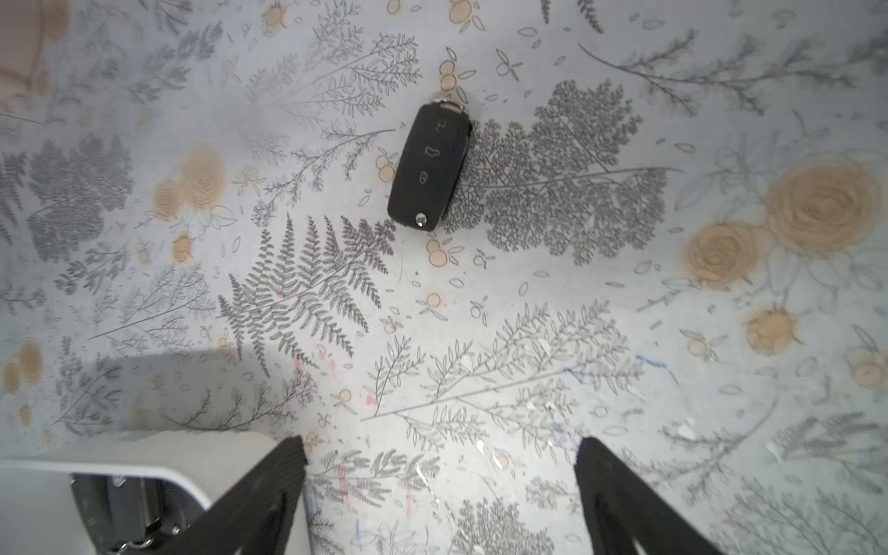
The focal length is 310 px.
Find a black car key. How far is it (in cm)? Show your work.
Location: (431, 165)
Opposite edges: (401, 154), (460, 174)
Apparent span = sqrt((460 - 401)^2 + (174 - 154)^2) = 62 px
Physical span ≈ 3.5 cm
Distance from the camera = focal length * physical span / apparent span = 310 * 3.5 / 62 = 17.5 cm
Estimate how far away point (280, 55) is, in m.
0.215
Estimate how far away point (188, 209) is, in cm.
24.4
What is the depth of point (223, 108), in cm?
23.0
